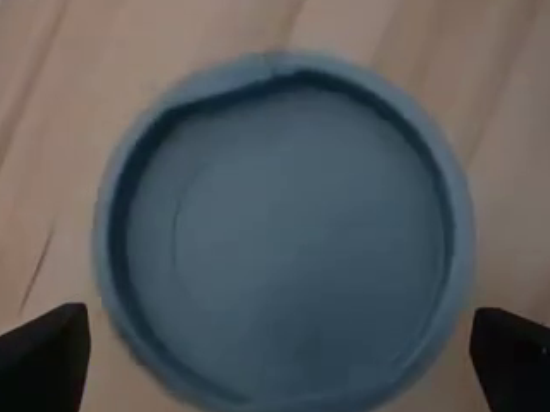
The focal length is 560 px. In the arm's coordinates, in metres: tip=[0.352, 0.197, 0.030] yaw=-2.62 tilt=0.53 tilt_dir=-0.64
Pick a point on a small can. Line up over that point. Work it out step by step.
Small can: at (281, 236)
Where the gripper would land: (294, 338)
Error right in the image ≈ 0.000 m
Error up in the image ≈ 0.018 m
Image right, in the arm's axes = (cos(yaw), sin(yaw)) = (cos(-2.62), sin(-2.62)) = (-0.867, -0.498)
Image up, in the arm's axes = (-sin(yaw), cos(yaw)) = (0.498, -0.867)
Move = error right · image right + error up · image up = 0.000 · (-0.867, -0.498) + 0.018 · (0.498, -0.867) = (0.009, -0.016) m
New position = tip + move = (0.352, 0.197) + (0.009, -0.016) = (0.361, 0.181) m
Length of the move = √(0.009² + (-0.016)²) = 0.018 m
Lined up before moving (within 0.02 m)? 0.018 < 0.02, so yes
